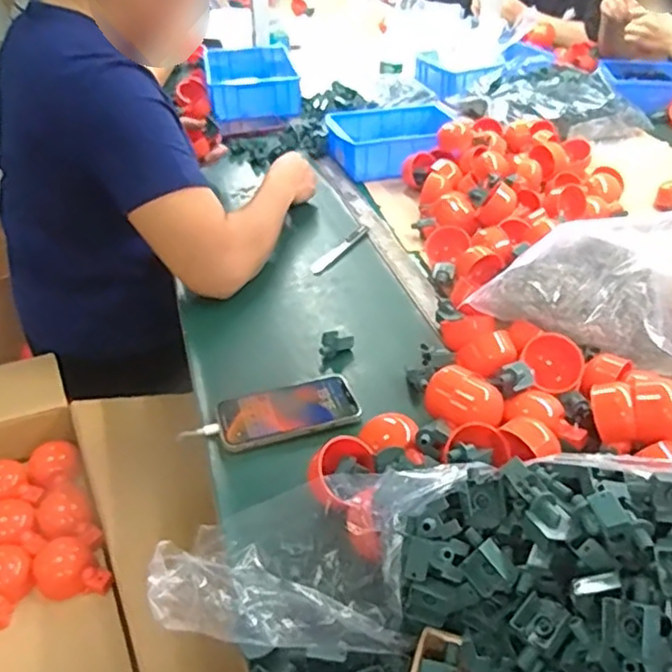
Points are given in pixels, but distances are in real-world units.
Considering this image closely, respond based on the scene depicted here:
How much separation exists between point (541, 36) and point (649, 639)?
1.668 metres

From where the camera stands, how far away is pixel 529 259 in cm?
75.1

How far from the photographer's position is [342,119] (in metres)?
1.296

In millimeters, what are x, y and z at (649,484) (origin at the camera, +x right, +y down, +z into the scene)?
(206, 98, 423)

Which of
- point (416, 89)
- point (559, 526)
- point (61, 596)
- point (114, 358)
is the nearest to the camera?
point (559, 526)

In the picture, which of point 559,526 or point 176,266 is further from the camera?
point 176,266

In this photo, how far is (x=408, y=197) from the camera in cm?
113.4

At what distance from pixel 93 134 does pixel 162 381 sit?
0.444 m

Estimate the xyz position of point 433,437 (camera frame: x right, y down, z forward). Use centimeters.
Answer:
(9.1, 9.5, 60.0)

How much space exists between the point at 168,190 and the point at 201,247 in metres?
0.089

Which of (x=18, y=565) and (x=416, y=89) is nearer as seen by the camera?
(x=18, y=565)

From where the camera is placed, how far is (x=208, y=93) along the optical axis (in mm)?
1363

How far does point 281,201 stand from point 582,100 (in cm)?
72.5

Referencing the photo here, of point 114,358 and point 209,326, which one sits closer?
point 209,326

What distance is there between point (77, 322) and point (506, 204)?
25.57 inches

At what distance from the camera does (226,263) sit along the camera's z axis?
2.693 ft

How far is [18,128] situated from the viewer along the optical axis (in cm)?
87.6

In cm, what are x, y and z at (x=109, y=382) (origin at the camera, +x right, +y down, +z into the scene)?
(-37.2, 7.6, 105.8)

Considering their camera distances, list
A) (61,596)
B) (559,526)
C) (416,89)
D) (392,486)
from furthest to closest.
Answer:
1. (416,89)
2. (61,596)
3. (392,486)
4. (559,526)

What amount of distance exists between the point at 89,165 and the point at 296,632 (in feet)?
2.063

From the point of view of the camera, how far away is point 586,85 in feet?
4.382

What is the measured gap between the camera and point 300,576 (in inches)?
20.60

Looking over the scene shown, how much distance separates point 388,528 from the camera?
482mm
